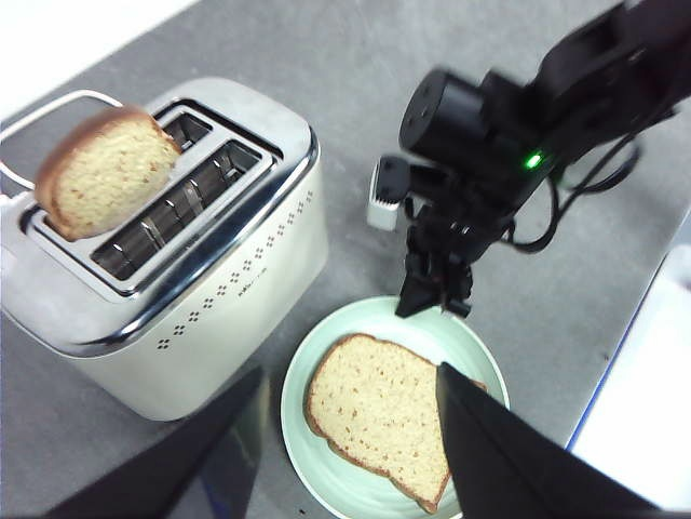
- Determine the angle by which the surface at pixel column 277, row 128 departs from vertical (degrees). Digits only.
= 89
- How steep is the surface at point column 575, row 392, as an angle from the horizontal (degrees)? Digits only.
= 0
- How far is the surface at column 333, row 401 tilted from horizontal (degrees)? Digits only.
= 3
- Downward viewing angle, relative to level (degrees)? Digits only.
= 57
